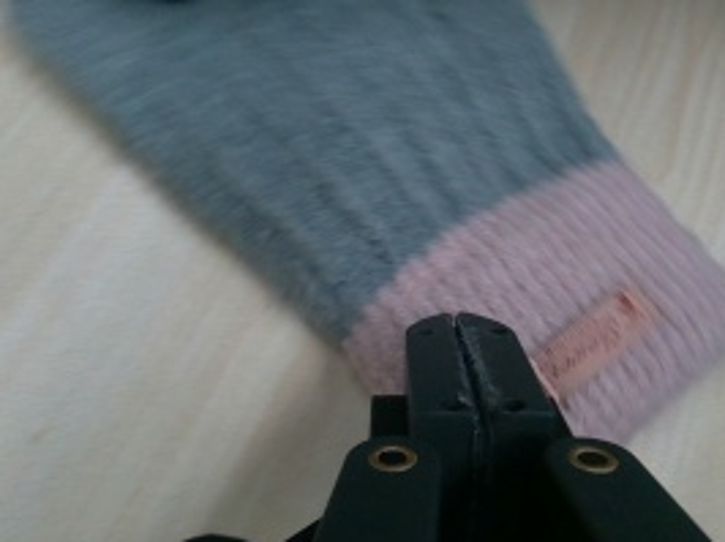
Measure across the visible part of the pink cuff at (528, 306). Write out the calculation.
Physical span ≈ 6.1 cm
Edges: (460, 227), (633, 429)
Span in pixels = √((633 − 460)² + (429 − 227)²) = 266 px
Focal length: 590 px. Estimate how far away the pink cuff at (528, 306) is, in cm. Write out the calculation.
Depth = focal length × physical span / span in pixels = 590 × 6.1 / 266 = 13.5 cm
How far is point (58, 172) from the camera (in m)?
0.121
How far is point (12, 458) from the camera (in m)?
0.102
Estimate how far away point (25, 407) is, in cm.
10.5
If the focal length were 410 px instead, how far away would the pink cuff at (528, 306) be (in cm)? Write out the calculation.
Depth = focal length × physical span / span in pixels = 410 × 6.1 / 266 = 9.4 cm
